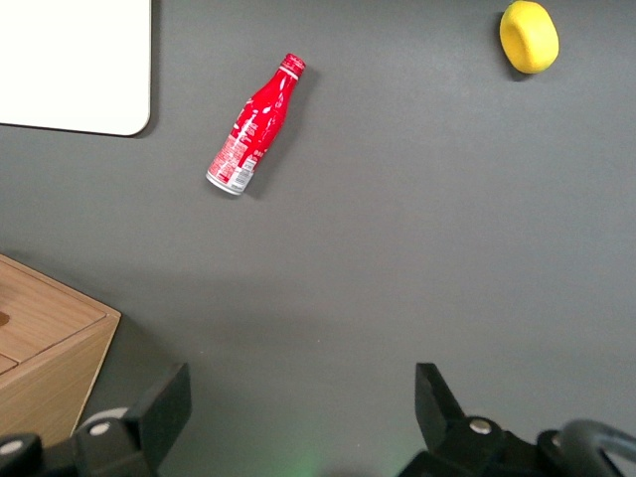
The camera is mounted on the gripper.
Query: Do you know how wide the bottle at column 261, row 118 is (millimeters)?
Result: 49
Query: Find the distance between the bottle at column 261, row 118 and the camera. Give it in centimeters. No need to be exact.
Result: 46
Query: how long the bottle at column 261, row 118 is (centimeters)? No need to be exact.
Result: 18
